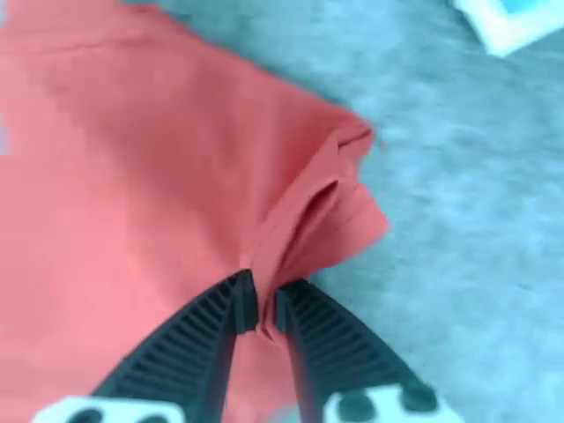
1. What's the z-distance of pixel (520, 85) from the camera? Report lengths in cm. Tell me briefly.
Estimated at 15cm.
2. Next, the distance between pixel (520, 85) and pixel (318, 352). Report lengths in cm. Tell me briefly.
It's about 12cm.
3. How far away from the viewer does pixel (140, 189) sit? Report lengths in cm. Tell me briefly.
Around 16cm.
4. What's the depth of pixel (511, 290) in this frame? Report lengths in cm. Tell me briefly.
Close to 16cm.
